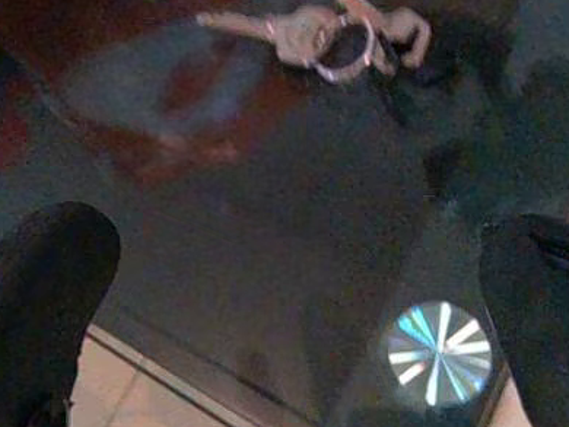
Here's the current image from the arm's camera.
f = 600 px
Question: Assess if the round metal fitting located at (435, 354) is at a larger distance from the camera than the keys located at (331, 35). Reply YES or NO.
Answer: NO.

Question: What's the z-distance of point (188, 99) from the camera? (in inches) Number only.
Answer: 8.6

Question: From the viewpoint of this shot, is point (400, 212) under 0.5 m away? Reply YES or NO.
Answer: YES.

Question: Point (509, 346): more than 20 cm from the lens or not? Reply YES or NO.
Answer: NO.

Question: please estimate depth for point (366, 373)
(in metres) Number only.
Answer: 0.181

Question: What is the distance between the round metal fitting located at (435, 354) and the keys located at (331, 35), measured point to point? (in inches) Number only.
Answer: 4.4

